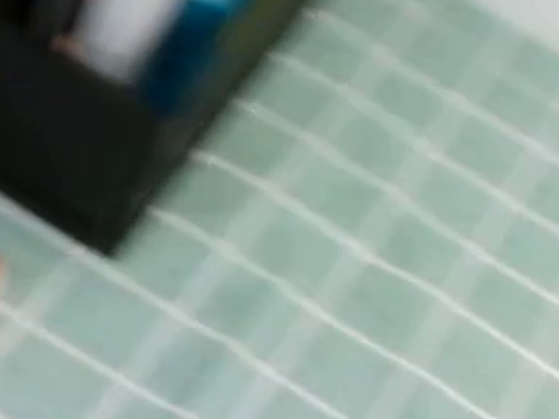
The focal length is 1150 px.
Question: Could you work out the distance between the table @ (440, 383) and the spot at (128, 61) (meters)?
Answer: 0.177m

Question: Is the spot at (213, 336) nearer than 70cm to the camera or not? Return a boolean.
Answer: True

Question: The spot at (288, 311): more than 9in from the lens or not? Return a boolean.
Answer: True

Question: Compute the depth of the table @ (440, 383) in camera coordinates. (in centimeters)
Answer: 46.2cm

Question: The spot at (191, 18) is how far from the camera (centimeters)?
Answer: 43.7cm

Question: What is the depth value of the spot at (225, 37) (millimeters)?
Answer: 432mm

